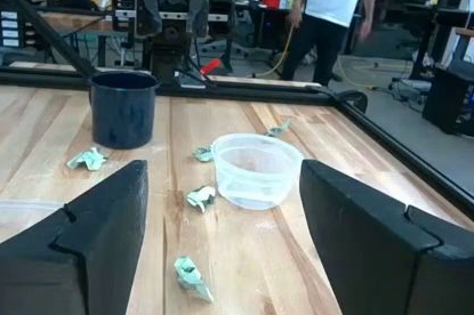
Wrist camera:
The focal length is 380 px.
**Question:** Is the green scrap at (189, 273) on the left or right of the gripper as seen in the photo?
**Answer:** left

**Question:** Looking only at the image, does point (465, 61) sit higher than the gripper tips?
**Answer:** yes

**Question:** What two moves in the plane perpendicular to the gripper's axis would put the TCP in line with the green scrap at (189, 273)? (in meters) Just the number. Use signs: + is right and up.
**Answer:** -0.018, -0.182

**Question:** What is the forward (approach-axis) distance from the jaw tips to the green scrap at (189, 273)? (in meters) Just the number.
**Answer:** 0.157

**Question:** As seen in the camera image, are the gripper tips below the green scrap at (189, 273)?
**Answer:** no

